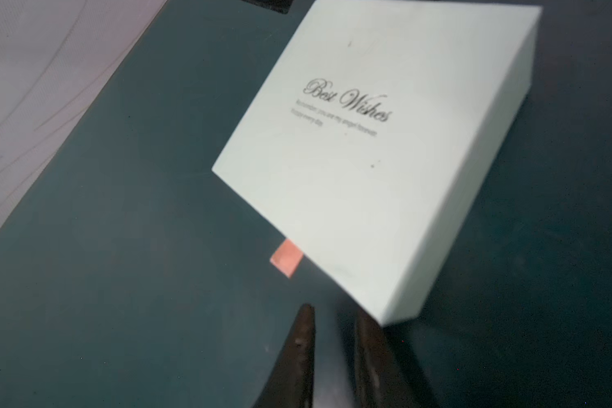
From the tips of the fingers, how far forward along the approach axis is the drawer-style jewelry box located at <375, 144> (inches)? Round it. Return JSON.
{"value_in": 1}

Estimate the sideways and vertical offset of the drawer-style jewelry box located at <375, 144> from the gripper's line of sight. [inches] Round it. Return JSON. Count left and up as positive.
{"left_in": 0, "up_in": 2}

